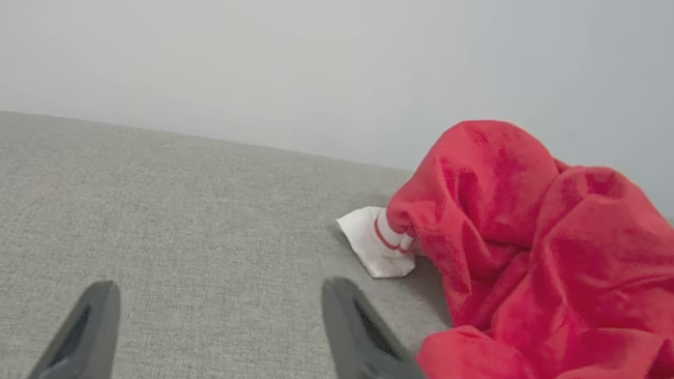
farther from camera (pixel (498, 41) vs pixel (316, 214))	Pixel (498, 41)
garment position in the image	(578, 345)
